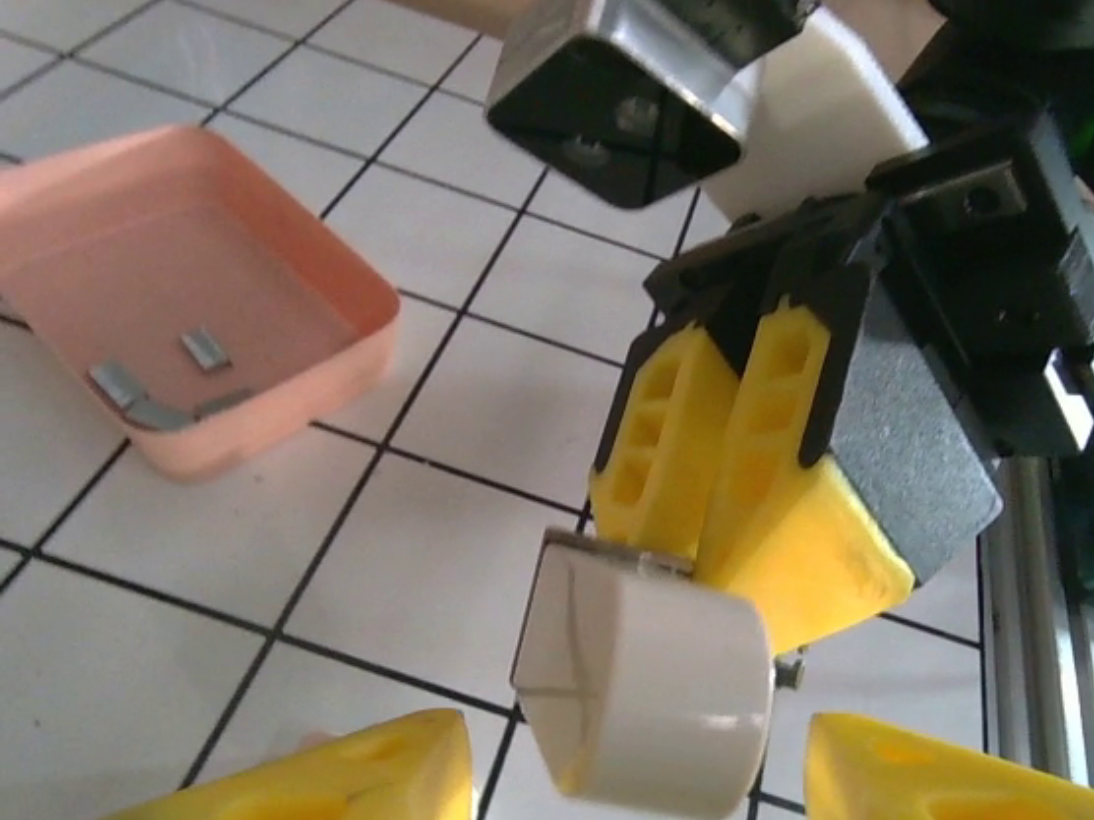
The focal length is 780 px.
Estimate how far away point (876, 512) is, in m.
0.130
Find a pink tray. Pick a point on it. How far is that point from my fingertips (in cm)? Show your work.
Where the fingertips would meet: pixel (637, 749), depth ≈ 9.4 cm
Pink tray: pixel (298, 234), depth ≈ 39.4 cm
Ahead = object depth − fingertip depth = 39.4 − 9.4 = 30.0 cm
Right of the fingertips ≈ -16.8 cm
Down from the fingertips ≈ -15.2 cm
Total distance = √(ahead² + right² + down²) = √(30.0² + (-16.8)² + (-15.2)²) = 37.6 cm
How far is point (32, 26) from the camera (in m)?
0.492
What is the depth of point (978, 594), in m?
0.386
